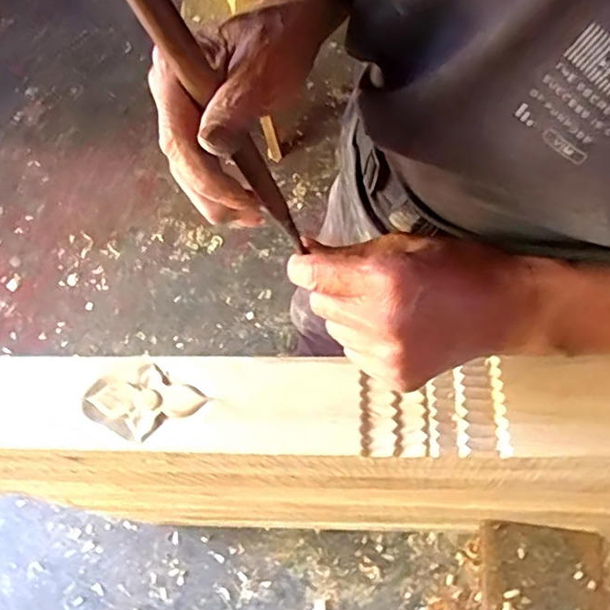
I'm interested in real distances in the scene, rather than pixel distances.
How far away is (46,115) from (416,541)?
178.9cm

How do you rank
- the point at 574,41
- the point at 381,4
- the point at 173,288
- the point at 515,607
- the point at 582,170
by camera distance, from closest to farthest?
1. the point at 574,41
2. the point at 582,170
3. the point at 381,4
4. the point at 515,607
5. the point at 173,288

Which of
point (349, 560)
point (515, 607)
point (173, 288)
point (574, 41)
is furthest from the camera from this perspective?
point (173, 288)

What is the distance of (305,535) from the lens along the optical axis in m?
1.291

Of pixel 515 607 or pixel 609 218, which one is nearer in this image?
pixel 609 218

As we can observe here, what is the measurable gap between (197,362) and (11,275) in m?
1.426

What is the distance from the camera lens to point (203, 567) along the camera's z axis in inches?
49.89

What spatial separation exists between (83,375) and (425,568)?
3.414 ft

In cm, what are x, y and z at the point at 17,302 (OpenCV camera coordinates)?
(-79.6, -0.8, 160.8)

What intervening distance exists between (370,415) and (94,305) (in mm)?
1338

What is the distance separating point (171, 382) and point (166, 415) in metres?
0.026

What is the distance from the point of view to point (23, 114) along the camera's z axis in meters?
1.987

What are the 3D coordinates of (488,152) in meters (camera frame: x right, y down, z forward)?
(0.093, -0.078, 0.294)

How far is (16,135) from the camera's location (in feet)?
6.301

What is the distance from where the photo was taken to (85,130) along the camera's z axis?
1975mm

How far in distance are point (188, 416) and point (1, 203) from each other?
1.661 meters

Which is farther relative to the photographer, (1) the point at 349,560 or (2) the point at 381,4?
(1) the point at 349,560

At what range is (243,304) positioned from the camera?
5.182ft

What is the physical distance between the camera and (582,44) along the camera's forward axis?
22.3cm

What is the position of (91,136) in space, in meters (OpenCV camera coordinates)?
(-0.729, -0.576, 1.957)

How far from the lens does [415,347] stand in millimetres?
319

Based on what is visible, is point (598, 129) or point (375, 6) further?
point (375, 6)

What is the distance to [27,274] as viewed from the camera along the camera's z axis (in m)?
1.661
